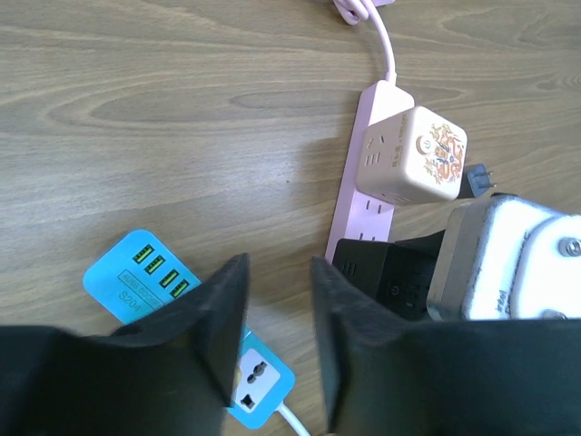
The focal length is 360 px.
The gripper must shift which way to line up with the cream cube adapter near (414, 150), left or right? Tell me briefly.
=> Looks like right.
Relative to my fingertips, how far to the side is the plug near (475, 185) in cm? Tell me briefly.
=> Probably 18.3 cm right.
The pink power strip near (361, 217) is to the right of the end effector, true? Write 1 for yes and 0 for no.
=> 1
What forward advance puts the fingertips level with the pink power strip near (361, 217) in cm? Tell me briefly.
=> 10.4 cm from the fingertips.
